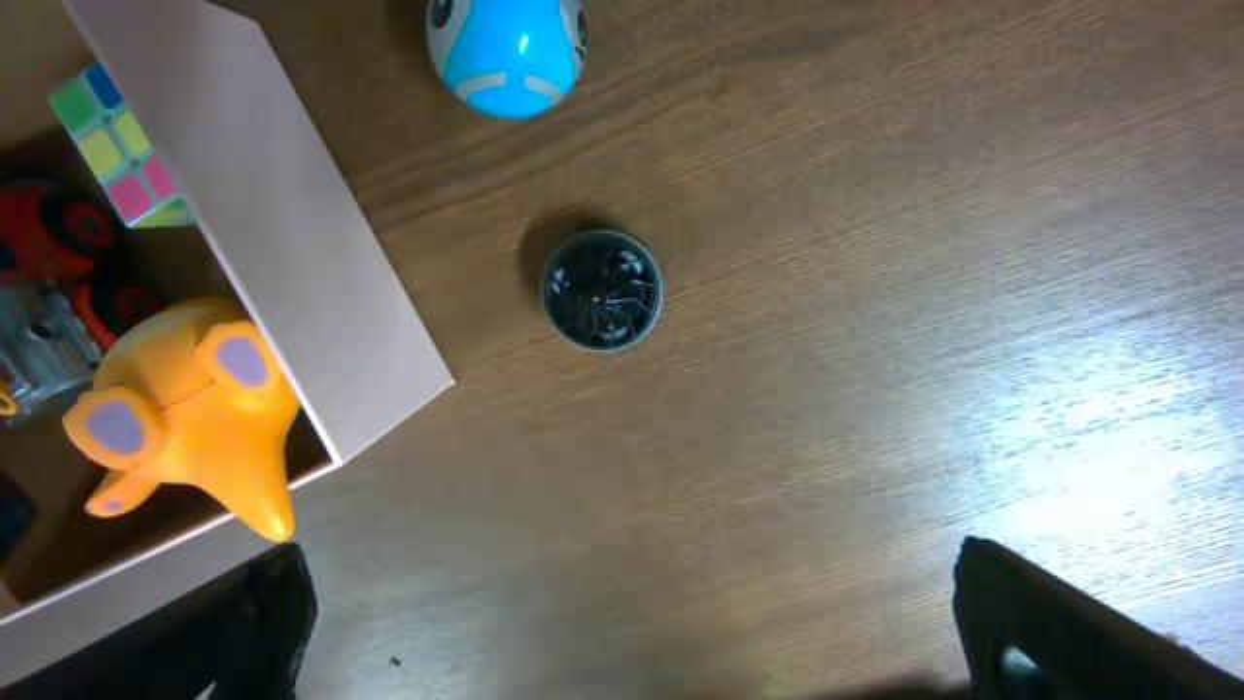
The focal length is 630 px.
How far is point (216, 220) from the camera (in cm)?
21.3
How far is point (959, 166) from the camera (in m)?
0.261
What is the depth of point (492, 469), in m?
0.321
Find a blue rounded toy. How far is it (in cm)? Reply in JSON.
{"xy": [508, 45], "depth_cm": 21.9}
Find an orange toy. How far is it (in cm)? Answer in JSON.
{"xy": [183, 417], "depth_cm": 21.9}
